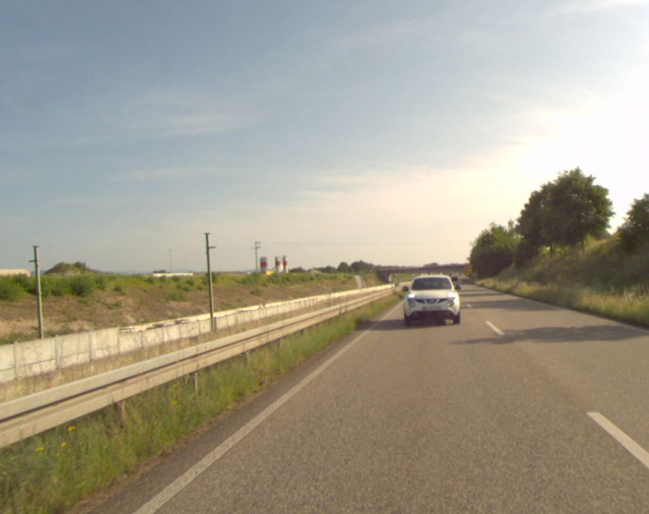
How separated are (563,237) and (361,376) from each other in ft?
128

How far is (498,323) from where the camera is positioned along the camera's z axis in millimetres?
16581

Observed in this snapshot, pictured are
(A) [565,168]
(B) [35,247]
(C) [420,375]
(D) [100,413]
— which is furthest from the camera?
(B) [35,247]

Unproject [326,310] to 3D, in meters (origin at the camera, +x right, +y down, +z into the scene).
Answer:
(0.23, 1.70, 17.66)

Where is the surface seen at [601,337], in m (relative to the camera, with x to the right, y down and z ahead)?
(6.62, 1.91, 12.15)

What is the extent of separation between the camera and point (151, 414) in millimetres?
6071

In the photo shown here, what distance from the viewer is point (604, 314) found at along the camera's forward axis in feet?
55.4

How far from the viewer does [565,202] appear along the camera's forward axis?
42720 millimetres

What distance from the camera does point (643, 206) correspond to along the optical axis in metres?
29.2

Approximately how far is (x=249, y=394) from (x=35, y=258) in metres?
45.2

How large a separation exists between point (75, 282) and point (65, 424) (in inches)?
3121

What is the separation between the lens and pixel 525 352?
10521 mm

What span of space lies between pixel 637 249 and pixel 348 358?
80.6 ft

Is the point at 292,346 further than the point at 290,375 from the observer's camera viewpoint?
Yes

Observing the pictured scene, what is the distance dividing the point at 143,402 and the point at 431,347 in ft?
25.1

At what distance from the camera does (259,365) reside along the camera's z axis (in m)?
9.08

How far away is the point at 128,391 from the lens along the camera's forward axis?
583cm

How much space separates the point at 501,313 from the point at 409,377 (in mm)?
12293

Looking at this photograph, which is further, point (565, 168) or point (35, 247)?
point (35, 247)

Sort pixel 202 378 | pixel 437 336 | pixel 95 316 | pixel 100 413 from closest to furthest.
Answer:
1. pixel 100 413
2. pixel 202 378
3. pixel 437 336
4. pixel 95 316

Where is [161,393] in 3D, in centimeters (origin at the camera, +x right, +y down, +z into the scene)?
(-167, 149, 641)

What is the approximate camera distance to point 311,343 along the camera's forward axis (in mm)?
12392
